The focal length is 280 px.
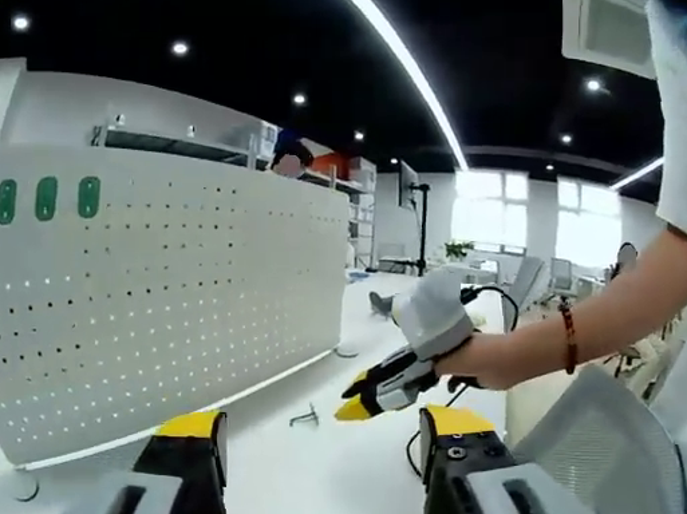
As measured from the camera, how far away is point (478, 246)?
5.32 metres

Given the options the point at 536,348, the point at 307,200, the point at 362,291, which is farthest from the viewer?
the point at 362,291

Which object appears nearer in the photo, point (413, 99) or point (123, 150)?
point (123, 150)

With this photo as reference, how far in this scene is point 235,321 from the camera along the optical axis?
40.1 centimetres

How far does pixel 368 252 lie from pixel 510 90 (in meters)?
3.69

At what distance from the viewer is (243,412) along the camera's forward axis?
37.2cm

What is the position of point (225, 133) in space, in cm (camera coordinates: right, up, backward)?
(-137.7, 152.5, -297.6)

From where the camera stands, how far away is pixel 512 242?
16.428ft

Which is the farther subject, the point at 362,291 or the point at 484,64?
the point at 484,64

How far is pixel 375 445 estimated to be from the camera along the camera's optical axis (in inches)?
12.95

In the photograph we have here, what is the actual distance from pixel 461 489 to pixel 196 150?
2896 mm

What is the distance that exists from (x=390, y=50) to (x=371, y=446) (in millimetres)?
2507

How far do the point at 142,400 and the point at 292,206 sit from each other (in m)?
0.39

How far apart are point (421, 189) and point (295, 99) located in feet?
7.69

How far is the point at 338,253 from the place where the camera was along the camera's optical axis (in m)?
0.63

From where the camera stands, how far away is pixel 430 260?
3.63 meters

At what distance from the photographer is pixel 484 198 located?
17.310 ft

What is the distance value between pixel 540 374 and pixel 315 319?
1.480 ft

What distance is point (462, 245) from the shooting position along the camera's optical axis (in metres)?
3.93

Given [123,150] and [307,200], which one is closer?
[123,150]

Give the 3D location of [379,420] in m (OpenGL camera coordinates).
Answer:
(0.062, -0.254, -0.388)

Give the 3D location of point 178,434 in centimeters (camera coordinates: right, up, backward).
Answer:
(-5.4, -5.8, -6.8)

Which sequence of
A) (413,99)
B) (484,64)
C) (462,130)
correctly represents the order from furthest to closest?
(462,130) → (413,99) → (484,64)
